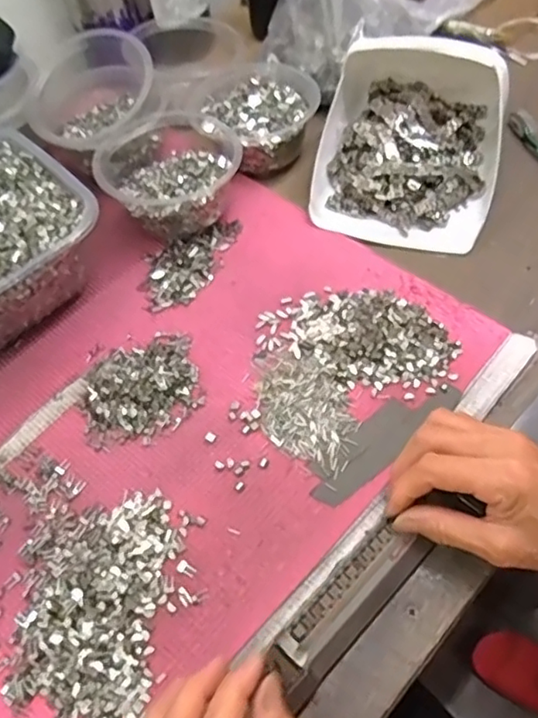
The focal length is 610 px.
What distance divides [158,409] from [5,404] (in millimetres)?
119

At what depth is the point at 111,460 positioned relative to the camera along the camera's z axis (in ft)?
1.388

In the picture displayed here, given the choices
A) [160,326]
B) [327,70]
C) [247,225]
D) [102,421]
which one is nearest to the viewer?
[102,421]

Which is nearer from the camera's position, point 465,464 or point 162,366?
point 465,464

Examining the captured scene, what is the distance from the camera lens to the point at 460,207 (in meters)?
0.515

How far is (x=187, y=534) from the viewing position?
0.389m

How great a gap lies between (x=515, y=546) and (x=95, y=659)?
24.1cm

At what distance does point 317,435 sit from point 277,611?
0.113 metres

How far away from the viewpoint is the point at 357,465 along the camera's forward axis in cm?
40.3

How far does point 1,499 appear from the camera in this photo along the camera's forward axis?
418 mm

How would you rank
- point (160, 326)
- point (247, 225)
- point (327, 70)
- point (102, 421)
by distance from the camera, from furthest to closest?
point (327, 70)
point (247, 225)
point (160, 326)
point (102, 421)

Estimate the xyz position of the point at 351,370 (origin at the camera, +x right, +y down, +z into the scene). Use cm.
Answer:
(5.9, 0.8, 43.4)

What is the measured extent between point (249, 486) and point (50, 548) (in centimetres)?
13.0

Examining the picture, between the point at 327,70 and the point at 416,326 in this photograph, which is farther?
the point at 327,70

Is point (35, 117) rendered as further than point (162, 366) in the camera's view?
Yes

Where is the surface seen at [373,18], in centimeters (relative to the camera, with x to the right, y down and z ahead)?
(10.6, -34.6, 61.4)

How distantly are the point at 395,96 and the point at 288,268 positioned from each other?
19.3 cm

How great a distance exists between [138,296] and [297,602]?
0.877 ft

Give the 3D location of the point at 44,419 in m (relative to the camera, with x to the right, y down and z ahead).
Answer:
(-0.162, 0.044, 0.448)

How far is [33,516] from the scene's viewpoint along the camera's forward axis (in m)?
0.407

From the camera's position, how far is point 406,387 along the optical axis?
1.398 ft

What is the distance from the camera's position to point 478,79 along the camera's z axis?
0.547 metres

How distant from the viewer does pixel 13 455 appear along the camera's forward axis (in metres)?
0.435
